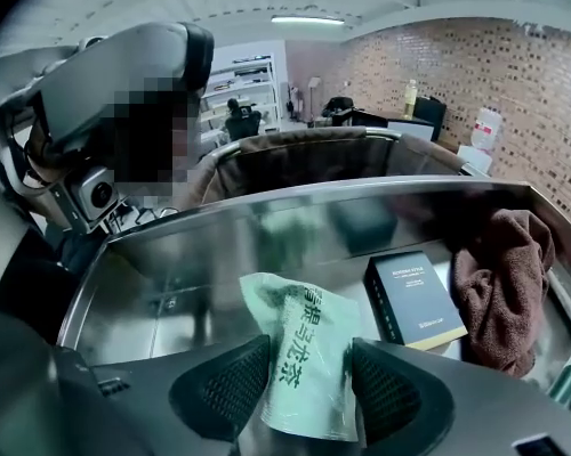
Question: please estimate depth for the spot at pixel column 281, row 135
Tell me briefly.
Answer: Depth: 0.383 metres.

Question: Please report the distance between the lens and the spot at pixel column 287, row 164. Tell me briefly.
Answer: I'd estimate 0.423 metres.

Question: Nearer to camera: the spot at pixel column 408, row 168, or the spot at pixel column 426, row 111? Tell me briefly.
Answer: It's the spot at pixel column 408, row 168.

Question: Please tell me the depth of the spot at pixel column 421, row 141 as seen from the camera. Tell me briefly.
Answer: Roughly 0.293 metres from the viewpoint.

Question: how far between the spot at pixel column 281, row 135 and the spot at pixel column 408, row 168
Tell me briefly.
Answer: Estimated: 0.308 metres.

